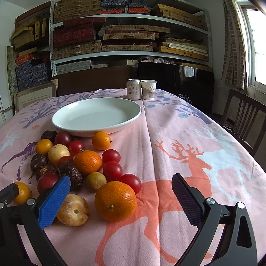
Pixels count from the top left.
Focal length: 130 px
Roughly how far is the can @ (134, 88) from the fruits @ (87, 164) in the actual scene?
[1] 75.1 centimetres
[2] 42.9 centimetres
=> 2
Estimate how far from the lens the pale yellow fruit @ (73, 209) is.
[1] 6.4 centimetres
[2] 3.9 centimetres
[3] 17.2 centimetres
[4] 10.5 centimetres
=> 4
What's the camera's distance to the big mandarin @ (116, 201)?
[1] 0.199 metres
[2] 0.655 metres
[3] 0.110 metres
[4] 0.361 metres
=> 3
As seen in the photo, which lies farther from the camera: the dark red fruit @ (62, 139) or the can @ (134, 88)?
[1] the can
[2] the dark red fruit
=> 1
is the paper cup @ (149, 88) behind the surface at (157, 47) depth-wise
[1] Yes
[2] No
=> 2
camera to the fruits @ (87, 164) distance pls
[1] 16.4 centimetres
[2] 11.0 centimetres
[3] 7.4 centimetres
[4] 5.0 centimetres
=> 1
